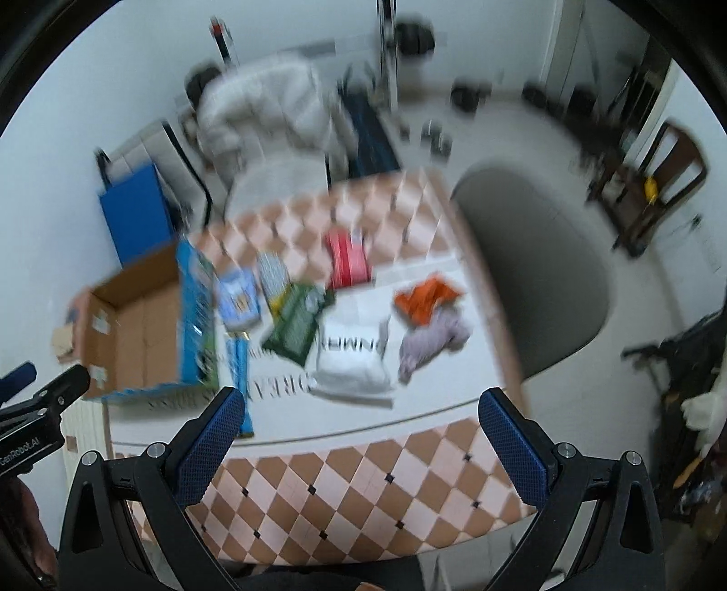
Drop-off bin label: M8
Q1. The red pack near (348, 264) is how far from the surface at (491, 411) in millimetres? A rough figure will do.
A1. 405 millimetres.

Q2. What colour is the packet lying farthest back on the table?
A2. It is red.

Q3. Say the depth of the surface at (298, 507). I need it in millimetres. A rough figure will do.
A3. 370 millimetres.

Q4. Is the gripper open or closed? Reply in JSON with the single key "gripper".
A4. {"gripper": "open"}

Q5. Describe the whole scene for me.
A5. A gripper is held above a table with a brown and white diamond pattern, where several packets and soft-looking items lie on a white sheet. An open cardboard box sits on the left side of the table. Chairs and what looks like exercise equipment can be seen around the room behind it.

Q6. Compute the depth of the light blue pack near (237, 298) in camera coordinates. I need it in millimetres. A rough figure will do.
A6. 482 millimetres.

Q7. Which sits closer to the camera, the white bag near (352, 359) or the red pack near (348, 264), in this frame?
A7. The white bag.

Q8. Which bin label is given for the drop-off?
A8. Bin M8

